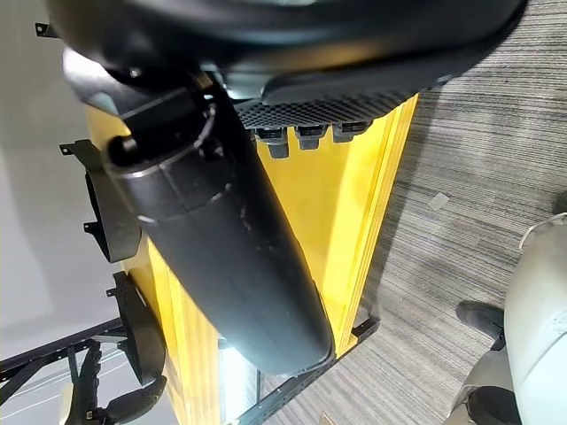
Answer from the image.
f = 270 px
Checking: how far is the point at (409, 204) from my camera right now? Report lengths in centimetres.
69.3 cm
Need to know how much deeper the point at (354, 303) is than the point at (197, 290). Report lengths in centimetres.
51.6 cm
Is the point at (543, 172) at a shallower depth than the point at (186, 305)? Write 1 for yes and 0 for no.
0
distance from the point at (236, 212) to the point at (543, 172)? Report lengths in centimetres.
67.1 cm
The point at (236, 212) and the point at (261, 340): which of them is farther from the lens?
The point at (261, 340)
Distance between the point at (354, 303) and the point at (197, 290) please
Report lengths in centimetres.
57.1 cm
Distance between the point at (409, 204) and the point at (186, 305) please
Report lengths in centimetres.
59.5 cm
